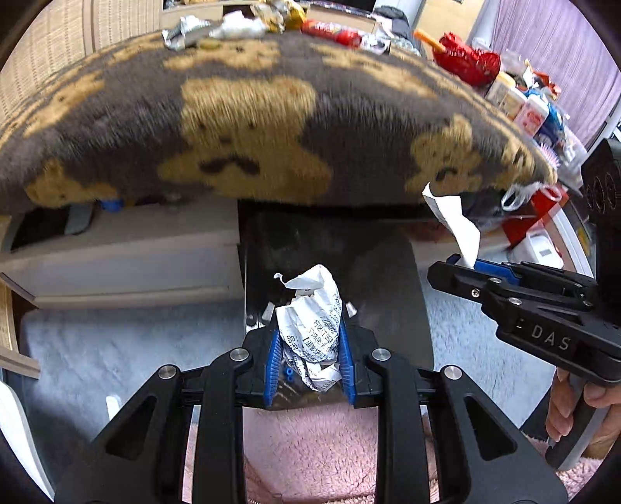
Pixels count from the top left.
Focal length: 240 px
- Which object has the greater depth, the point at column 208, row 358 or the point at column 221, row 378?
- the point at column 208, row 358
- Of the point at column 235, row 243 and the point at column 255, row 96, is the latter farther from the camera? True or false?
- false
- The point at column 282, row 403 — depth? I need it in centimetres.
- around 17.0 centimeters
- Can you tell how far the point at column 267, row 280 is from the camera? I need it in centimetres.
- around 21.6 centimeters
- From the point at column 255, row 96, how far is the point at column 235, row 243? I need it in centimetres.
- around 19.1 centimeters
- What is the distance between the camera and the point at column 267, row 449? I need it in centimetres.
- around 19.6 centimeters
